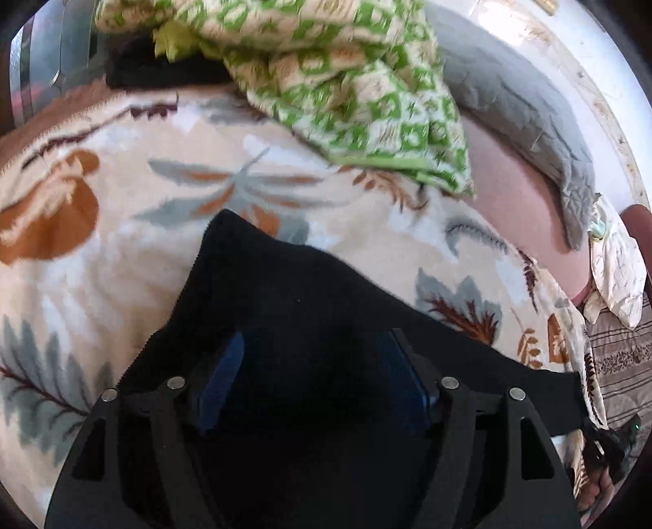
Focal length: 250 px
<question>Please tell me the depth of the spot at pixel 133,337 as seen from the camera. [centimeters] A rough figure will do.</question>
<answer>10</answer>
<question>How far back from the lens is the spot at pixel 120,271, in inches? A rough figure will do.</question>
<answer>4</answer>
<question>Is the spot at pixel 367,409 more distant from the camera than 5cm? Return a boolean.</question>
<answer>true</answer>
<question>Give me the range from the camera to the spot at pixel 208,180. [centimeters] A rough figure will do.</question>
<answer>18</answer>
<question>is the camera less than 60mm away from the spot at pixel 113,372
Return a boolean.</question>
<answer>false</answer>
